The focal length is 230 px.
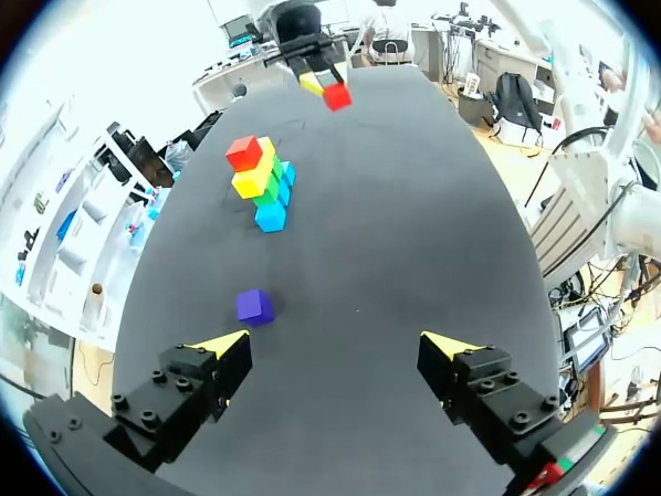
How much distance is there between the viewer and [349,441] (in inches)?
6.48

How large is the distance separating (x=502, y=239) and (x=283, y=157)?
38.4cm

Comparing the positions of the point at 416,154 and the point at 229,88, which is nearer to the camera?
the point at 416,154

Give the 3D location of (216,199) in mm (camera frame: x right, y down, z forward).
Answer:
(-214, -91, 392)

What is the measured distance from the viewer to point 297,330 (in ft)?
0.778

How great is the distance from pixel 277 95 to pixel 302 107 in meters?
0.192

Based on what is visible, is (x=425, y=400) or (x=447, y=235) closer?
(x=425, y=400)

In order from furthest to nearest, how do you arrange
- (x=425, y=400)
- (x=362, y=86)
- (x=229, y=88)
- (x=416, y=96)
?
(x=229, y=88)
(x=362, y=86)
(x=416, y=96)
(x=425, y=400)

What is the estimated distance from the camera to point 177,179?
1.615ft

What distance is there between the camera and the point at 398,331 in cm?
21.4

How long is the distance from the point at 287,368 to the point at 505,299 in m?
0.248

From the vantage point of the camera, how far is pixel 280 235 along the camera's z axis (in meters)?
0.310

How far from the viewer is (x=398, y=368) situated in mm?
195

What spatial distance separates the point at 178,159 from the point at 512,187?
8.531ft

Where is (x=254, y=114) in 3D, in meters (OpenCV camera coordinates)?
(-0.222, -0.390, 0.573)

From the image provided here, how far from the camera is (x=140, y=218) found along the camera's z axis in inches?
46.63

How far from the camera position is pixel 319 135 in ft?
1.385

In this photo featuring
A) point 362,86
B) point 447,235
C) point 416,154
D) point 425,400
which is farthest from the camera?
point 362,86

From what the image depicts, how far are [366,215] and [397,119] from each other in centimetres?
25.8

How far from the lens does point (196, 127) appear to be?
2.217 m

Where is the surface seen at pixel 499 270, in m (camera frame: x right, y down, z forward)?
(0.194, 0.025, 0.216)

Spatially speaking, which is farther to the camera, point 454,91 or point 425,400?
point 454,91

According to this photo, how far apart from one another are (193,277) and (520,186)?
1.695 metres
